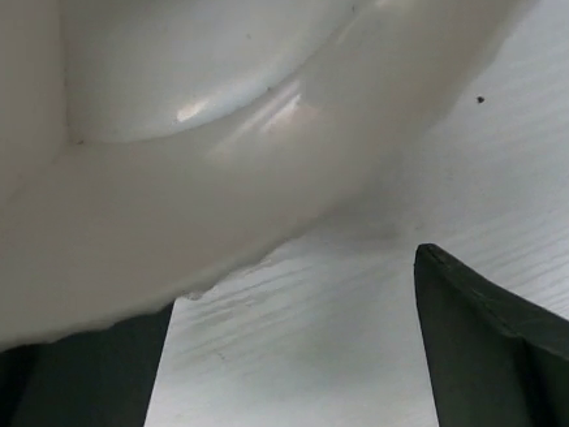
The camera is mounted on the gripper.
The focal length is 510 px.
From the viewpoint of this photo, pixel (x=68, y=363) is 0.088 m away.
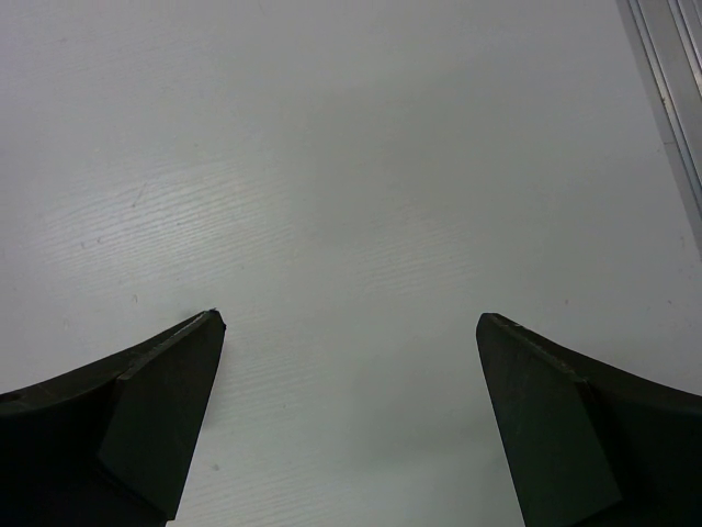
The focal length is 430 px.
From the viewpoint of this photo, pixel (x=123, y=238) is 0.310 m away.
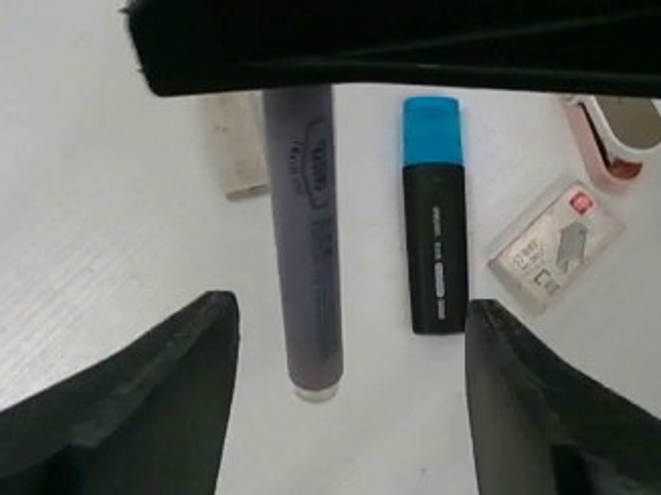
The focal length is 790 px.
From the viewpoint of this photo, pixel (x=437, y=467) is 0.321 m away.
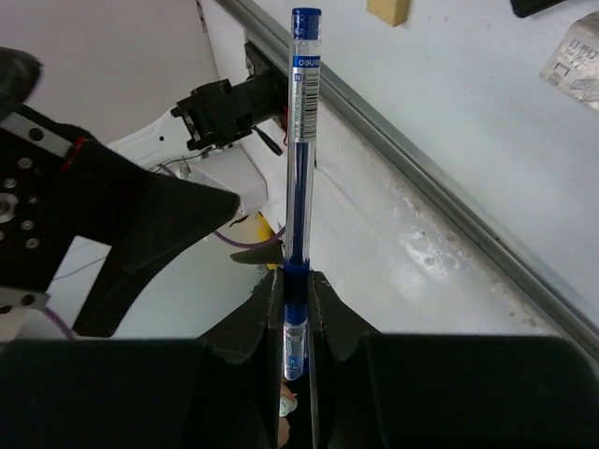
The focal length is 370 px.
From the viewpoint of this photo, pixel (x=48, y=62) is 0.616 m away.
